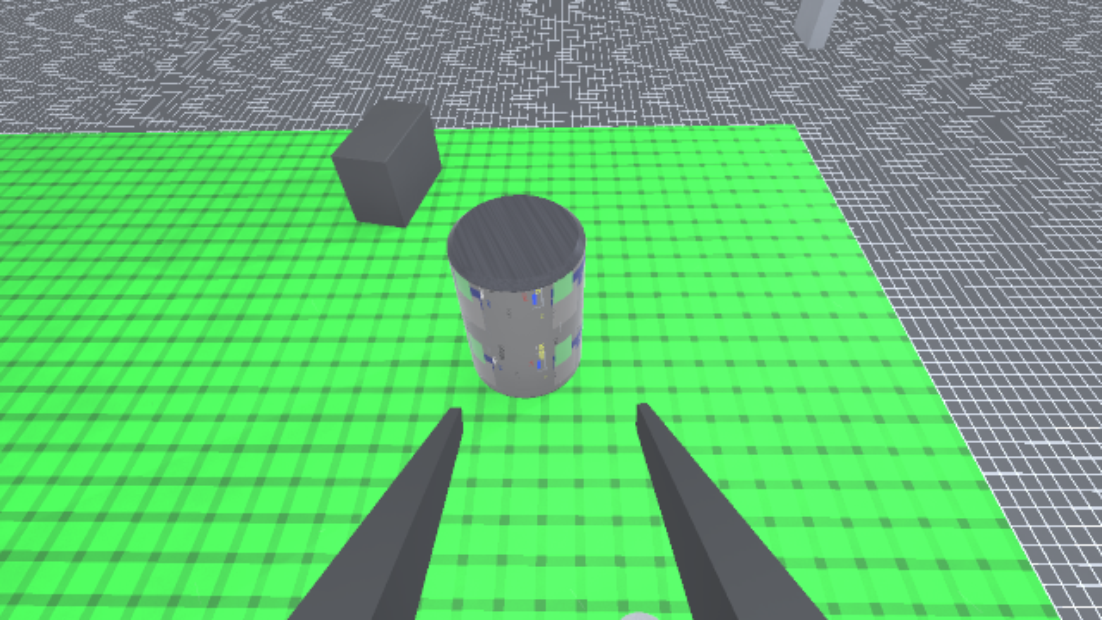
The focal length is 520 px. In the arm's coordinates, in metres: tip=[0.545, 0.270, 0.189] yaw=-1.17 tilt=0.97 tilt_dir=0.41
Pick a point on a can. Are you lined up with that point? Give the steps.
Can: at (520, 291)
Going straight down, the gripper lands at: (556, 556)
Error right in the picture ≈ -0.013 m
Error up in the picture ≈ 0.093 m
Picture right, in the arm's axes = (cos(yaw), sin(yaw)) = (cos(-1.17), sin(-1.17)) = (0.390, -0.921)
Picture up, in the arm's axes = (-sin(yaw), cos(yaw)) = (0.921, 0.390)
Move = error right × picture right + error up × picture up = -0.013 × (0.390, -0.921) + 0.093 × (0.921, 0.390) = (0.081, 0.048) m
Goal = tip + move = (0.545, 0.270) + (0.081, 0.048) = (0.626, 0.318) m
Length of the move = √(0.081² + 0.048²) = 0.094 m
Lined up (within 0.02 m)? 0.094 ≥ 0.02, so no
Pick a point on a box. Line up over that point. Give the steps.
Box: at (390, 162)
Going straight down, the gripper lands at: (556, 556)
Error right in the picture ≈ -0.119 m
Error up in the picture ≈ 0.270 m
Picture right, in the arm's axes = (cos(yaw), sin(yaw)) = (cos(-1.17), sin(-1.17)) = (0.390, -0.921)
Picture up, in the arm's axes = (-sin(yaw), cos(yaw)) = (0.921, 0.390)
Move = error right × picture right + error up × picture up = -0.119 × (0.390, -0.921) + 0.270 × (0.921, 0.390) = (0.202, 0.215) m
Goal = tip + move = (0.545, 0.270) + (0.202, 0.215) = (0.747, 0.485) m
Length of the move = √(0.202² + 0.215²) = 0.295 m
Already lined up (within 0.02 m)? 0.295 ≥ 0.02, so no
